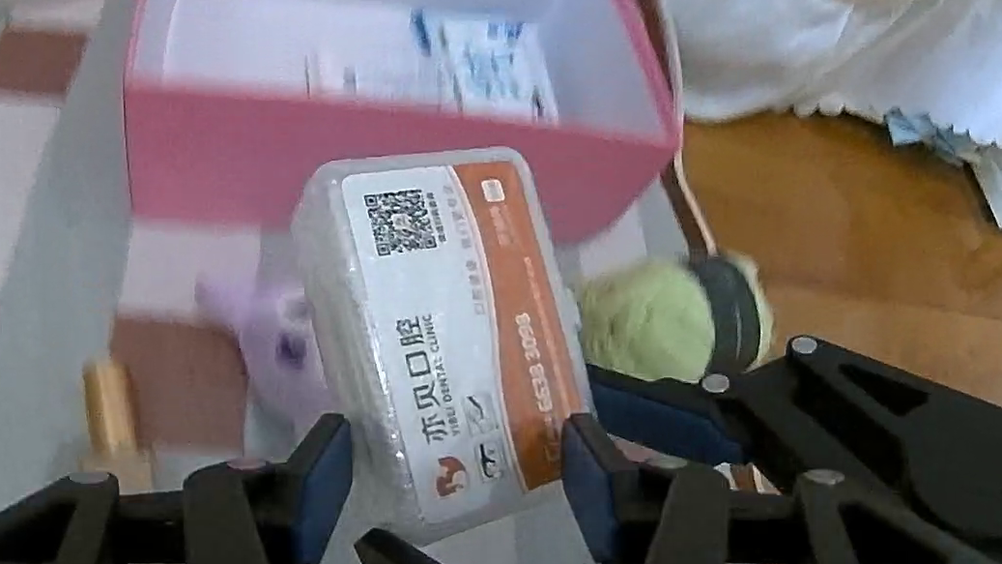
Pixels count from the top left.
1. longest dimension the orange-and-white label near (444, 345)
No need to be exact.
0.07 meters
